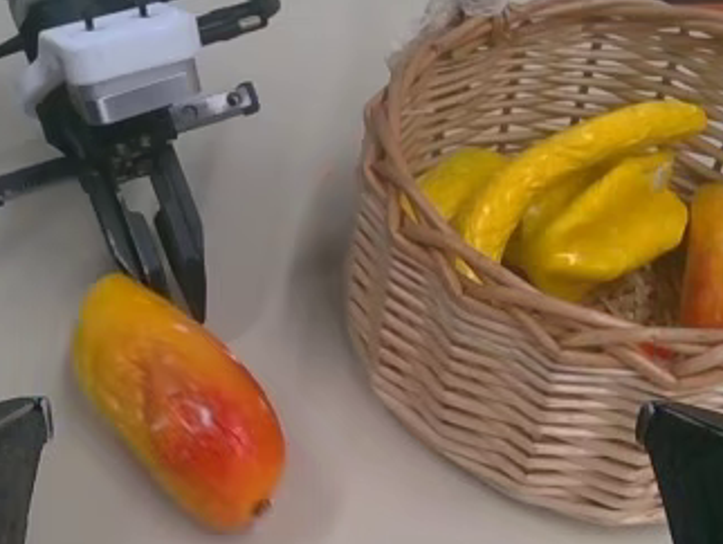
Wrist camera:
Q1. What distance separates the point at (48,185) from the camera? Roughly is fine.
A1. 0.40 meters.

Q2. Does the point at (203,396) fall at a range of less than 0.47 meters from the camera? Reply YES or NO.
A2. YES.

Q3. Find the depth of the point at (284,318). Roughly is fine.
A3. 0.39 meters.

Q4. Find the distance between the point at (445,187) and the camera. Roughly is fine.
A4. 0.37 meters.

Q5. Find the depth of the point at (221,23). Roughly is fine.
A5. 0.39 meters.

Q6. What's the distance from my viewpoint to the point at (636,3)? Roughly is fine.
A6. 0.39 meters.

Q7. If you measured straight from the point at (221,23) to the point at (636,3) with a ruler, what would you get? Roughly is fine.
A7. 0.17 meters.

